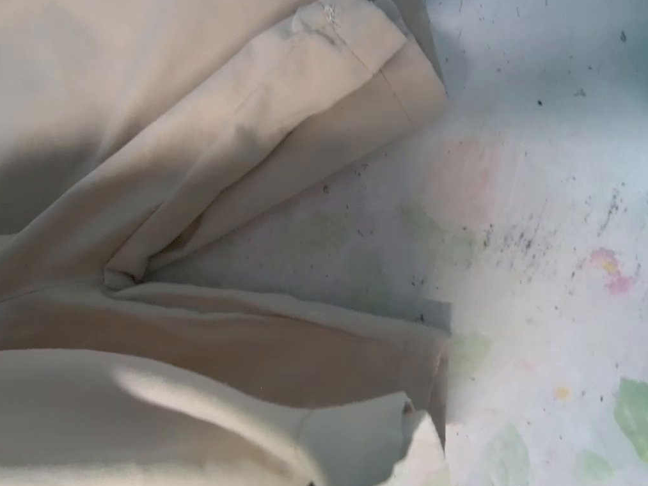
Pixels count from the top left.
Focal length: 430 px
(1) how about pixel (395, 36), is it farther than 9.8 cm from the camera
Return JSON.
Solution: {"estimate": true}
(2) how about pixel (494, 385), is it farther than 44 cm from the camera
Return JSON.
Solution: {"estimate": false}
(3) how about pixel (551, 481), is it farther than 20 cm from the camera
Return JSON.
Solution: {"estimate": true}
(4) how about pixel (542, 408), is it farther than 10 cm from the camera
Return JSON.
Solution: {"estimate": true}
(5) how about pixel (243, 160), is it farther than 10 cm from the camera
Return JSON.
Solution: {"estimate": true}
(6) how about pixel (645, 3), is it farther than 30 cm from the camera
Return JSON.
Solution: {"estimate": false}
